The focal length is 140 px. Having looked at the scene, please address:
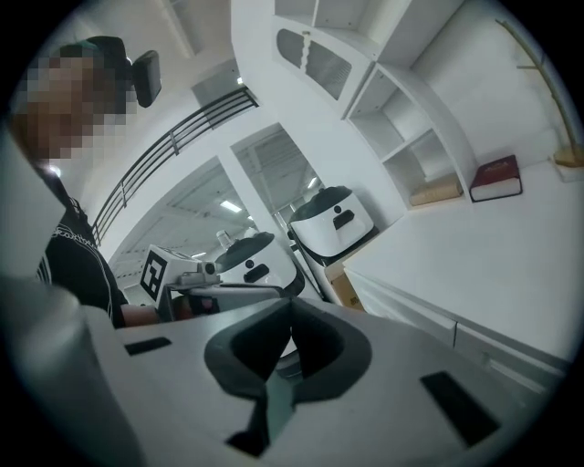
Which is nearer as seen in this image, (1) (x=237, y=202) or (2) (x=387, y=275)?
(2) (x=387, y=275)

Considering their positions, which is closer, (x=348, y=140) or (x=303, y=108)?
(x=348, y=140)

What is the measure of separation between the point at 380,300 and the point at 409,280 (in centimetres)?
12.1

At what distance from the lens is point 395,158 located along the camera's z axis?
0.47m

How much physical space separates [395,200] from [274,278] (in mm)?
951

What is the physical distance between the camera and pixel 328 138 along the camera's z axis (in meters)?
1.04

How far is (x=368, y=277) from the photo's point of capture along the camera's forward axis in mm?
319

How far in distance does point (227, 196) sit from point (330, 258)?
3215 mm

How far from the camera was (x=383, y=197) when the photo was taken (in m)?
0.86

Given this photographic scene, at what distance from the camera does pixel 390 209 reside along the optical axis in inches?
33.84

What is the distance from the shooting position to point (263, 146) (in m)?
2.22

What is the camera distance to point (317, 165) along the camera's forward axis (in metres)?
1.52

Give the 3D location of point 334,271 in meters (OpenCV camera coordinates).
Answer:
(0.209, 0.190, 0.641)

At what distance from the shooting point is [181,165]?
158.5 cm

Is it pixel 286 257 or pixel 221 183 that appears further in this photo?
pixel 221 183

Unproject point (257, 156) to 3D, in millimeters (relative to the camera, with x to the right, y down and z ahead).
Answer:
(-641, -1448, 2386)

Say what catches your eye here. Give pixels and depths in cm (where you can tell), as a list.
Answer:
- red book (496,176)
- white worktop (474,236)
- desk drawer (406,307): 19.1 cm

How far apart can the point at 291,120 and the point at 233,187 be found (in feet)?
7.09
